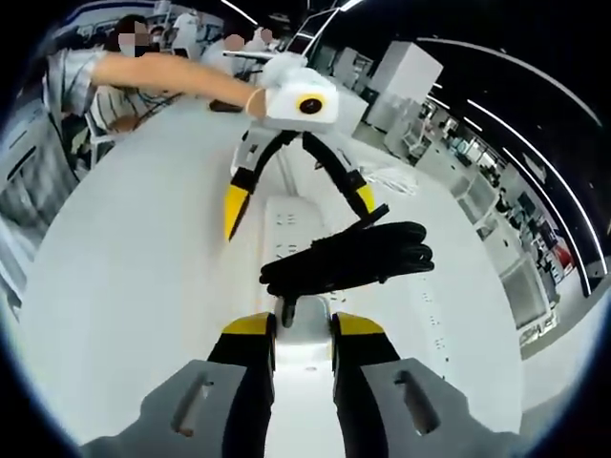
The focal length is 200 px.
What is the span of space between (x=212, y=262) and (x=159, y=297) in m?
0.07

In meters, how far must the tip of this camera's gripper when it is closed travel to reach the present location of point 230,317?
0.10

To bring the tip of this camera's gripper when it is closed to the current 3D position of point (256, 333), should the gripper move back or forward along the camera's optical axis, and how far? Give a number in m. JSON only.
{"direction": "back", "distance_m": 0.043}

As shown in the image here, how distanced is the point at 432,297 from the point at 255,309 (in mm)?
302

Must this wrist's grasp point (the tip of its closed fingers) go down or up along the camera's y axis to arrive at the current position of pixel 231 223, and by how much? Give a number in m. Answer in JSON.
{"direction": "up", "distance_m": 0.059}

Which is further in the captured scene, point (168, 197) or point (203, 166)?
point (203, 166)

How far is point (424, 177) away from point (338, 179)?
0.67 metres

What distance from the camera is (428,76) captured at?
257.5cm

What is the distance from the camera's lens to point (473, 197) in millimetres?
1539

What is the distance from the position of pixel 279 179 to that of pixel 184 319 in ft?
0.85

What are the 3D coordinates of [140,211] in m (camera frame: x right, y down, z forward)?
(-0.211, -0.021, 0.196)

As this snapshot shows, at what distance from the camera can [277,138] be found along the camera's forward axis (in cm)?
20.6

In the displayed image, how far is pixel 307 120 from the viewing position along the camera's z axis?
7.54 inches

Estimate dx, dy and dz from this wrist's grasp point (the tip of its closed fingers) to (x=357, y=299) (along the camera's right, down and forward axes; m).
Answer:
(0.056, 0.035, 0.110)

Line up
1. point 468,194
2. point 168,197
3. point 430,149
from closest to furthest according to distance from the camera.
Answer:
point 168,197
point 468,194
point 430,149

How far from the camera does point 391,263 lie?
0.08 metres

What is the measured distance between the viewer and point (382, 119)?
139.35 inches

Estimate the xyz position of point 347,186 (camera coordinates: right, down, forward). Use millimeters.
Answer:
(50, -48, 224)

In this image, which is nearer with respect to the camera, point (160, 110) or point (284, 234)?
point (284, 234)

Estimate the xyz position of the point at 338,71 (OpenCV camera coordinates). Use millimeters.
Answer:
(898, -4140, 4071)

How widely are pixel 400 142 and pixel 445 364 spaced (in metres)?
3.57

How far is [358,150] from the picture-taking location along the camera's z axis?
22.16 inches

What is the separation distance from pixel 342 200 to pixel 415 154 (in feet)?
9.88

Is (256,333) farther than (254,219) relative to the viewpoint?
No

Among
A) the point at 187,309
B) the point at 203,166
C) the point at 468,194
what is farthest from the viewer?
the point at 468,194

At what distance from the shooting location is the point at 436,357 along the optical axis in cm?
21.3

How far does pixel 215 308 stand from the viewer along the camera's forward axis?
172mm
